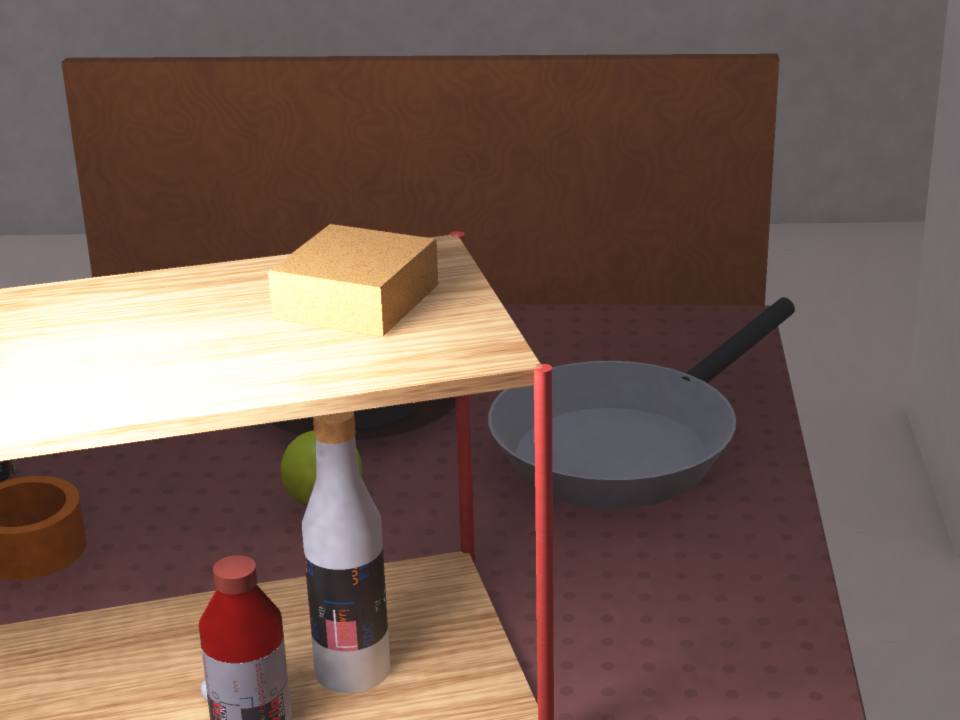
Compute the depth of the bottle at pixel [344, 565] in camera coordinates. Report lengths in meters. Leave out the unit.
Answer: 1.22
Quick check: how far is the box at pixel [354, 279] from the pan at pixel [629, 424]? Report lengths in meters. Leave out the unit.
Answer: 0.58
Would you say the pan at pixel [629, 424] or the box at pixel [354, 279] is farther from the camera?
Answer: pan
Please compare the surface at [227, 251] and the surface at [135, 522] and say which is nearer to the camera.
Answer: surface at [135, 522]
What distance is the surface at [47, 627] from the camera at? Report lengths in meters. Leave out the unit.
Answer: 1.36
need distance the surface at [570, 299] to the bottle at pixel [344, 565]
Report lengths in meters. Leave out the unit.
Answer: 0.96
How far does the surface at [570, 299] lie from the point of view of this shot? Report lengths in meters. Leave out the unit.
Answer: 2.13
